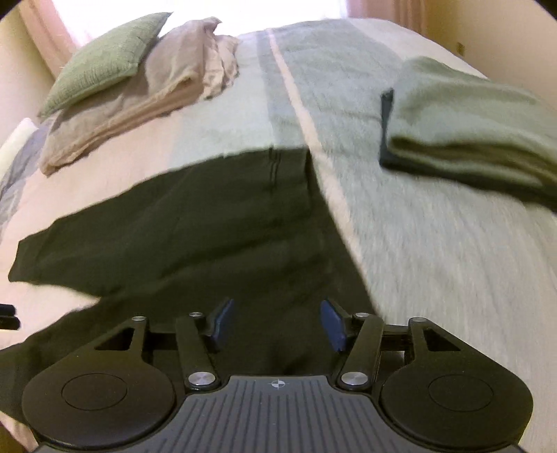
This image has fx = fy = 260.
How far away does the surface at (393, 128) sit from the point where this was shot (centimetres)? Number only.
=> 30.6
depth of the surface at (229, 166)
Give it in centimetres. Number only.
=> 37.5
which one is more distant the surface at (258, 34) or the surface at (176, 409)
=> surface at (258, 34)
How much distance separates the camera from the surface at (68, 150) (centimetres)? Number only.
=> 61.6
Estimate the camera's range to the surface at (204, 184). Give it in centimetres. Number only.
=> 36.5
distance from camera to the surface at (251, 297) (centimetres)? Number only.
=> 26.3
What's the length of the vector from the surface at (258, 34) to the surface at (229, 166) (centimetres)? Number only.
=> 93.8
